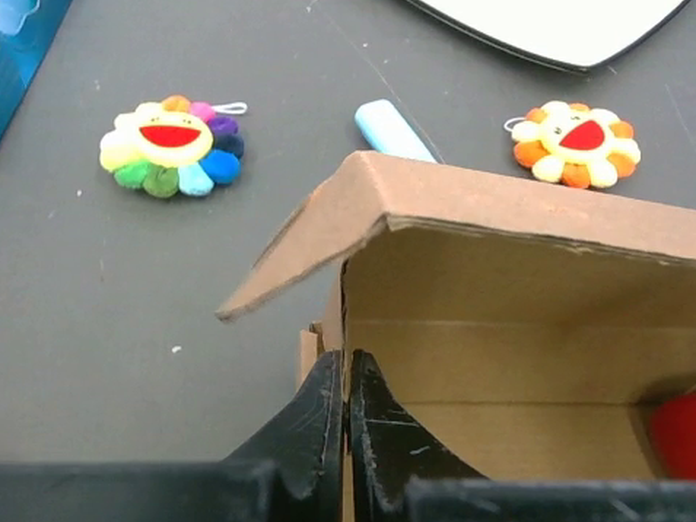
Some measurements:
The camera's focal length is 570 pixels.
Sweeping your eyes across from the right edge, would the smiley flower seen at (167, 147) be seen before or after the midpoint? after
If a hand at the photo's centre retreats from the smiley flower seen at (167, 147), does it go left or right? right
